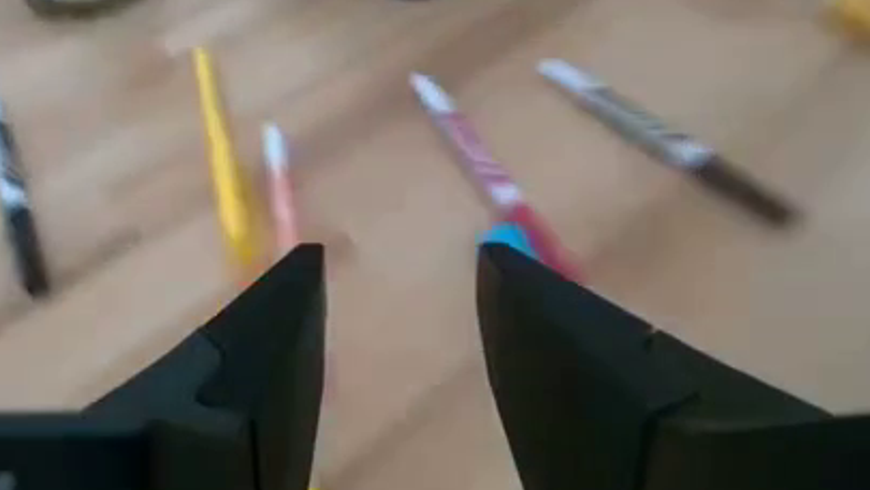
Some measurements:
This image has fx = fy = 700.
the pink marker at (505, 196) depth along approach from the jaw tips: 19.7 cm
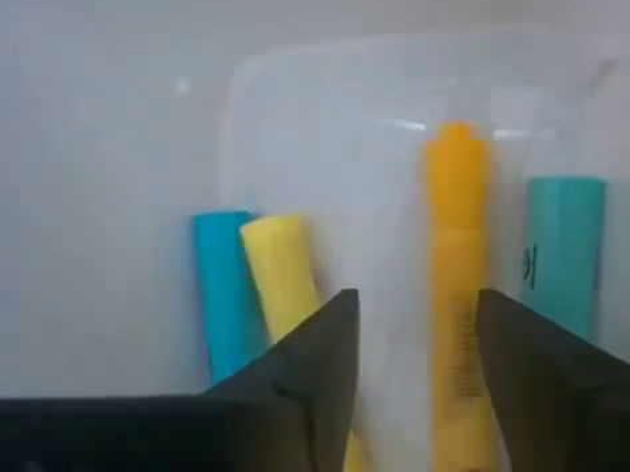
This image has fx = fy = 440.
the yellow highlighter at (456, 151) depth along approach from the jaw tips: 2.6 cm
